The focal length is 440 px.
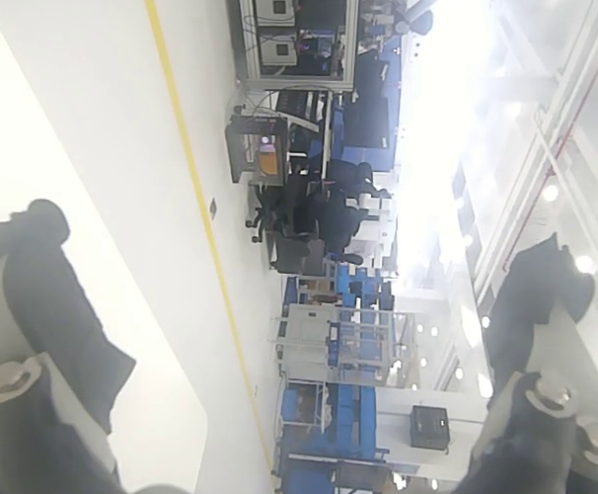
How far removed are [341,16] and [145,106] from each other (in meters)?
2.019

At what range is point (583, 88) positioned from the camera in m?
6.121

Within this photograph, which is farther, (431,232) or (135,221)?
(431,232)

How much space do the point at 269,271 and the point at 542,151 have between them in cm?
468.7

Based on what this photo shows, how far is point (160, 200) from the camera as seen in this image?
216.4 centimetres

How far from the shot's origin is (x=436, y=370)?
7492 mm

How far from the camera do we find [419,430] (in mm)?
6585

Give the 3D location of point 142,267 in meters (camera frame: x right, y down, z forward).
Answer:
(-0.727, 0.090, 2.034)

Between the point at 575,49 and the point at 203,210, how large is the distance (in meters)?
5.946

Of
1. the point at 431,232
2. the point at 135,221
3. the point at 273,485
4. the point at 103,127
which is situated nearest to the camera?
the point at 103,127

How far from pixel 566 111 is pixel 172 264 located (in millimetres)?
6355

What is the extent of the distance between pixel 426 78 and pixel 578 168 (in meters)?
2.563

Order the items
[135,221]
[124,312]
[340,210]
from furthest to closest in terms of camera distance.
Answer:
[340,210]
[135,221]
[124,312]

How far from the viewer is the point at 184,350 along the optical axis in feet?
8.546

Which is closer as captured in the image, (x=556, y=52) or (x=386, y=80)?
(x=386, y=80)

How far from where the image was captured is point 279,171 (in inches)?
130.68

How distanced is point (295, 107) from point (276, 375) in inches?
154.18

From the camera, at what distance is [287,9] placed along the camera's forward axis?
3140 mm

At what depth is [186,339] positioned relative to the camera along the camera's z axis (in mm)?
2627

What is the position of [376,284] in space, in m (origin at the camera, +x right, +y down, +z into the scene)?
(1.212, 0.572, 6.934)

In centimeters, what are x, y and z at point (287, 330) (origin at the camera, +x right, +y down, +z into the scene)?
(-16.9, 117.3, 625.9)

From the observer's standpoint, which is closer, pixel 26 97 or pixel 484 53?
pixel 26 97

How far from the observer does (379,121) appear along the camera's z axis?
3562 millimetres
